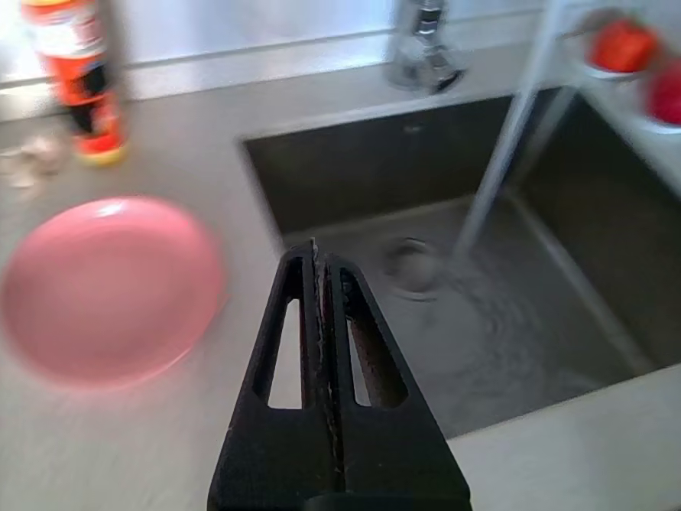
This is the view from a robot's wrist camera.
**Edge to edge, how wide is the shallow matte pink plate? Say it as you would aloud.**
One hundred ninety-seven millimetres

